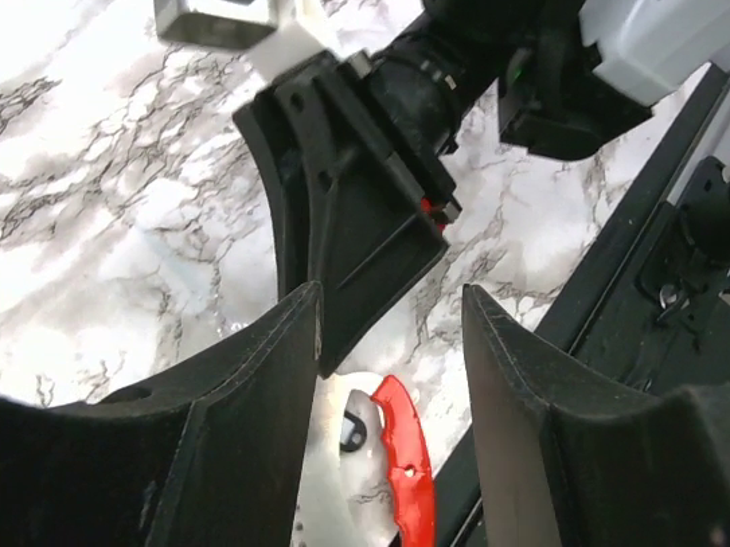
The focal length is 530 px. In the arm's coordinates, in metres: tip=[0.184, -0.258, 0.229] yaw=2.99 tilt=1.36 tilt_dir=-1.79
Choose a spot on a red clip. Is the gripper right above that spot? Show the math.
Red clip: pixel (412, 479)
Where the gripper would land: (304, 409)
Error right in the picture ≈ 0.070 m
Error up in the picture ≈ -0.040 m
Picture right, in the arm's axes = (cos(yaw), sin(yaw)) = (cos(2.99), sin(2.99)) = (-0.989, 0.151)
Picture up, in the arm's axes = (-sin(yaw), cos(yaw)) = (-0.151, -0.989)
Move = error right * picture right + error up * picture up = 0.070 * (-0.989, 0.151) + (-0.040) * (-0.151, -0.989) = (-0.063, 0.050) m
Goal = tip + move = (0.184, -0.258) + (-0.063, 0.050) = (0.121, -0.208) m
Length of the move = sqrt((-0.063)^2 + 0.050^2) = 0.080 m
Lined up (within 0.02 m)? 0.080 >= 0.02, so no
